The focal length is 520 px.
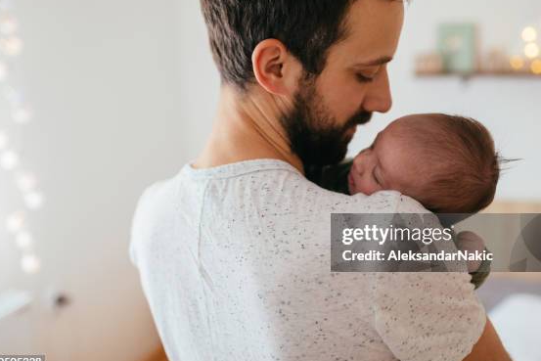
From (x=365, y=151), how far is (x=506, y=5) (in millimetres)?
1593

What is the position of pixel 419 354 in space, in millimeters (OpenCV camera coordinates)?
(166, 194, 585)

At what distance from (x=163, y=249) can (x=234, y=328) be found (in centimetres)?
15

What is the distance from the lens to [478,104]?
7.11ft

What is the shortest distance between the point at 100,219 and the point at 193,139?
740 mm

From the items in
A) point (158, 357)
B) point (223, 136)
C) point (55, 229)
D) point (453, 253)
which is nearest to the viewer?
point (453, 253)

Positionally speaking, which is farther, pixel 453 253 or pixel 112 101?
pixel 112 101

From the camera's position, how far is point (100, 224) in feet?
6.95

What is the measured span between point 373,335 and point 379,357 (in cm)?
3

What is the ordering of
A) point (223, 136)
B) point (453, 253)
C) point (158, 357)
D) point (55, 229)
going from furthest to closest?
point (158, 357) > point (55, 229) > point (223, 136) > point (453, 253)

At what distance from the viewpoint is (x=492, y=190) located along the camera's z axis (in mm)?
760

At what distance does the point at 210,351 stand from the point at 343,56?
43 cm

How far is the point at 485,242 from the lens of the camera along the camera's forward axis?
0.75 meters

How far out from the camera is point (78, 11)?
6.39 ft

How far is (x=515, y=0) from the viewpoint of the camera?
203cm

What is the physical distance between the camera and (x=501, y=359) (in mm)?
642

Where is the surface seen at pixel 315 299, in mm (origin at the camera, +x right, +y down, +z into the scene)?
(51, 134, 591)

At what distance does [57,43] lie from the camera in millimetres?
1858

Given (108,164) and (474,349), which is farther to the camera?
(108,164)

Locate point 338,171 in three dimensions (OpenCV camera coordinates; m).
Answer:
(0.12, -0.02, 0.90)

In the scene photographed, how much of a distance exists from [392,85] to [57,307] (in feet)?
5.21

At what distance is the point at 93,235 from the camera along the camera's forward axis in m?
2.08

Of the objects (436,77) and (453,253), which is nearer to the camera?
(453,253)
